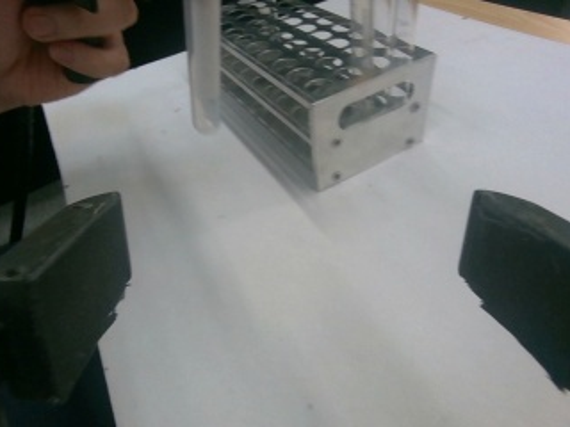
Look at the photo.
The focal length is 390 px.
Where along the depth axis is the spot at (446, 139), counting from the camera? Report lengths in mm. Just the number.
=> 318
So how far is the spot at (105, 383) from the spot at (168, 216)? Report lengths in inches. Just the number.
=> 5.0
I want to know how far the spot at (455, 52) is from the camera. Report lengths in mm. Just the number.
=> 419
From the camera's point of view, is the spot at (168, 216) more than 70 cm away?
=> No.
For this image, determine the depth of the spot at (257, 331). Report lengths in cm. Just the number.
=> 21.7
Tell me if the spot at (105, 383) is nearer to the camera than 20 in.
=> Yes.
